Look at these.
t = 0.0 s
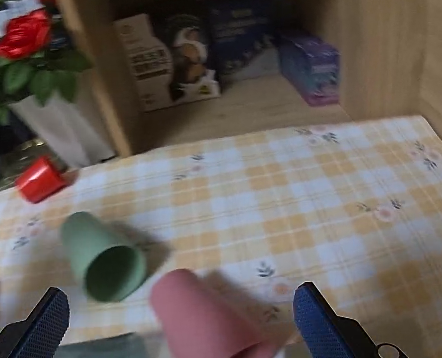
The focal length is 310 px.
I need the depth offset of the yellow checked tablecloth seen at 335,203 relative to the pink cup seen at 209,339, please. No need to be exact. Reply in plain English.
Close to 173 mm.
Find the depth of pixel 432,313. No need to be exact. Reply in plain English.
I'd say 237 mm.
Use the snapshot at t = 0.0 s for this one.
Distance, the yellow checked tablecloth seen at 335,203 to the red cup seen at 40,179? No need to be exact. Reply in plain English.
About 429 mm.
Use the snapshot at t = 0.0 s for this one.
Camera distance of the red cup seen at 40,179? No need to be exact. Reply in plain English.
Its depth is about 430 mm.
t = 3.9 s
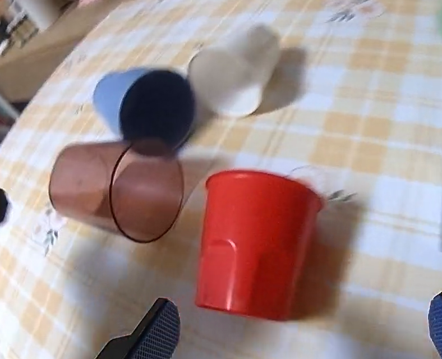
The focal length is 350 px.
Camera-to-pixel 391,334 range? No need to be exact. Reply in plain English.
Its depth is about 148 mm.
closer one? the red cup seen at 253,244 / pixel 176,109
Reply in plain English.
Looks like the red cup seen at 253,244.
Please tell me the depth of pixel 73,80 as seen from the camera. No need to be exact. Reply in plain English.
About 501 mm from the camera.
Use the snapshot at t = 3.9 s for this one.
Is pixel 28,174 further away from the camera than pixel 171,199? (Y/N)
Y
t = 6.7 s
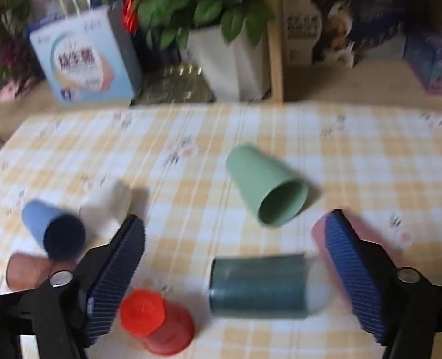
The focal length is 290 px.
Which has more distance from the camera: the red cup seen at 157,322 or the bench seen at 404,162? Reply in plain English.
It's the bench.
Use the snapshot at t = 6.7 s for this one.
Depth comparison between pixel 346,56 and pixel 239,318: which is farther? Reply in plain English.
The farther one is pixel 346,56.
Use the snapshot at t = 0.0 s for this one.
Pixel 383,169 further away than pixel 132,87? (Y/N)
N
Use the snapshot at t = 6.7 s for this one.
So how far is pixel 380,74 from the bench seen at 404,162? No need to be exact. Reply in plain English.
It comes to 329 mm.
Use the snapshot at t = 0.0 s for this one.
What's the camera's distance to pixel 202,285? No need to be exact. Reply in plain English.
251 mm.
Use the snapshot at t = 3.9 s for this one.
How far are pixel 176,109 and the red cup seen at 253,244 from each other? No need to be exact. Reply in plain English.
That's roughly 169 mm.
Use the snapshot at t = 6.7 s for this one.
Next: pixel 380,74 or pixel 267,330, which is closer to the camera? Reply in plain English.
Pretty sure it's pixel 267,330.
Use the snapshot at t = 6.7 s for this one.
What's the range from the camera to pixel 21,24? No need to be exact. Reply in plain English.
Maybe 806 mm.
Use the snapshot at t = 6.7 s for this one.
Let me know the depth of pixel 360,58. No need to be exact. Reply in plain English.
Close to 662 mm.
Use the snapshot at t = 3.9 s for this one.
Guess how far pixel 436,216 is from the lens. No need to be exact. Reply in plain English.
Depth: 172 mm.
